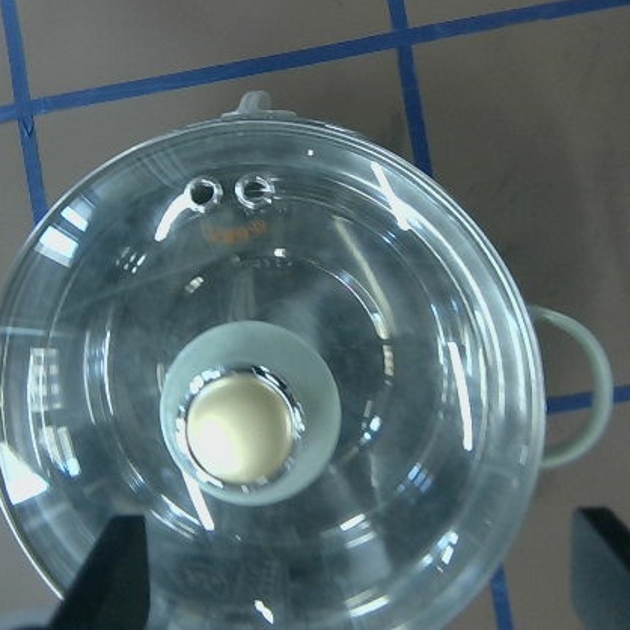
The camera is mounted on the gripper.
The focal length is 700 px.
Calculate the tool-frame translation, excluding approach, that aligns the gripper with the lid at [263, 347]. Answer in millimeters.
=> Left: 27mm, up: 21mm.
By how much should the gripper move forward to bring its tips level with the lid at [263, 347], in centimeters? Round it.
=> 10cm.
